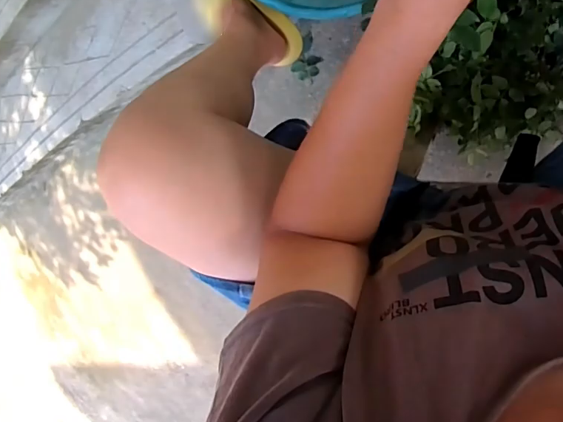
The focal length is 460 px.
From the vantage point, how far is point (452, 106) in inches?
27.65

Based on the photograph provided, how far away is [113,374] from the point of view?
1966 mm

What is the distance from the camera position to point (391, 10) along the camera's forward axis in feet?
0.851

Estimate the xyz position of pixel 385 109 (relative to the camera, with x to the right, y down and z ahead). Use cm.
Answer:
(7.0, -6.9, 30.0)

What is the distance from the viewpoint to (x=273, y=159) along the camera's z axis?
425mm

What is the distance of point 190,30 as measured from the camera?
32.34 inches

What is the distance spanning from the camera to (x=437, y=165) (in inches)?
33.35

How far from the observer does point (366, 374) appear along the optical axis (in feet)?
0.774

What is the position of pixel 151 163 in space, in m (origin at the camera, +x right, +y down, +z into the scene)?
(-0.103, -0.032, 0.344)

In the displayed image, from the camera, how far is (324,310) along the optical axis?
27.9cm

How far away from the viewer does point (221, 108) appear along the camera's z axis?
431mm

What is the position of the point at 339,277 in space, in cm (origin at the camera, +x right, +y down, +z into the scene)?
(3.8, 4.6, 30.9)
